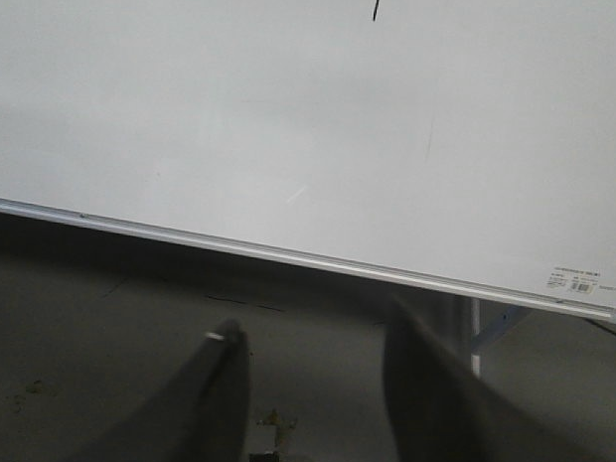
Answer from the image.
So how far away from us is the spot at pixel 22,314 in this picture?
The spot at pixel 22,314 sits about 1185 millimetres away.
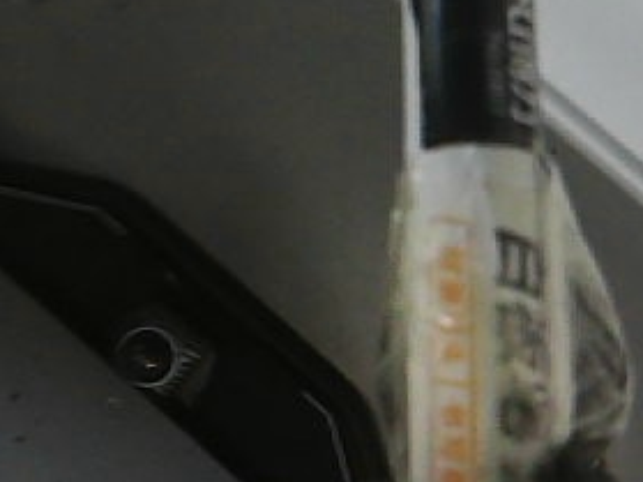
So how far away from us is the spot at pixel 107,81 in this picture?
The spot at pixel 107,81 sits about 1131 millimetres away.
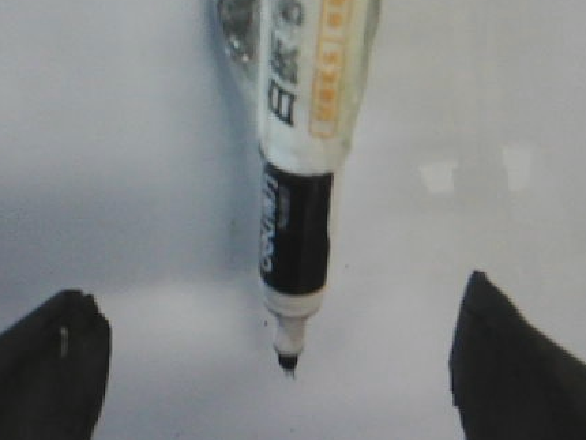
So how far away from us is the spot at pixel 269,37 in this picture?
The spot at pixel 269,37 sits about 110 millimetres away.
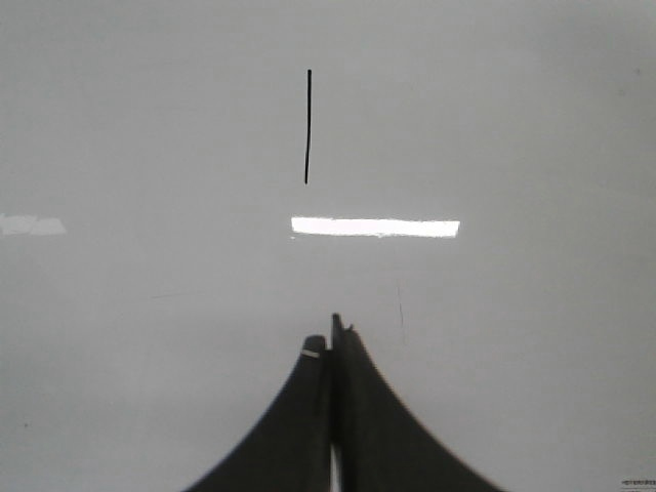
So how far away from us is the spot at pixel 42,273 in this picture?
The spot at pixel 42,273 sits about 368 millimetres away.
